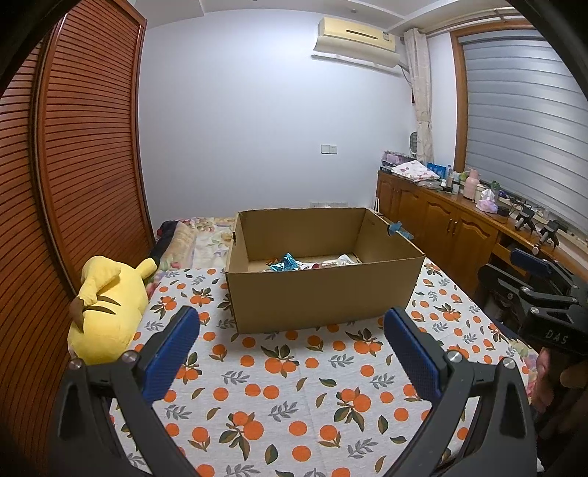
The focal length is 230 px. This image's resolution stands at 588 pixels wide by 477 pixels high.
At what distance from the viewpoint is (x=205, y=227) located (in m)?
1.299

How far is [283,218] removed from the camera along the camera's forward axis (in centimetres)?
49.6

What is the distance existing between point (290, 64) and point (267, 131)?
72.9 cm

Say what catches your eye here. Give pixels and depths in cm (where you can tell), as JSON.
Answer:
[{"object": "yellow plush toy", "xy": [107, 305], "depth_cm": 41.5}, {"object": "wooden sideboard", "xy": [448, 224], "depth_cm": 135.2}, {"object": "open cardboard box", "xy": [320, 294], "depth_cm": 31.0}, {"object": "slatted wooden wardrobe", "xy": [74, 165]}]

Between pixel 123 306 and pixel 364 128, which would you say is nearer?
pixel 123 306

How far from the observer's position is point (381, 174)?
2199mm

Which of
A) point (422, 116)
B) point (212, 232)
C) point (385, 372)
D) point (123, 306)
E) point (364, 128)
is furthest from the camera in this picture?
point (364, 128)

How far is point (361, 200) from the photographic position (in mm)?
2404

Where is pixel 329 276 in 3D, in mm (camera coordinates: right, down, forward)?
(49, 43, 295)

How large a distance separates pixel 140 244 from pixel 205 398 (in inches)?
43.19

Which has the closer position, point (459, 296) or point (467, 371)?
point (467, 371)

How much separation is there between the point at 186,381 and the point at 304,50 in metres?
2.439

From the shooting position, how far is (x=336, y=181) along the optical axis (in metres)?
2.252

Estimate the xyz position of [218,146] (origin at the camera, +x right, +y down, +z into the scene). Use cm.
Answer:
(-68.5, -89.6, 187.8)

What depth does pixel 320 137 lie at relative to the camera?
201.1 centimetres

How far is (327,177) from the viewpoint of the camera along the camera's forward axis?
7.266 ft

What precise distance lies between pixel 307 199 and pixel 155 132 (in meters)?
1.696

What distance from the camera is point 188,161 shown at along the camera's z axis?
6.165 ft
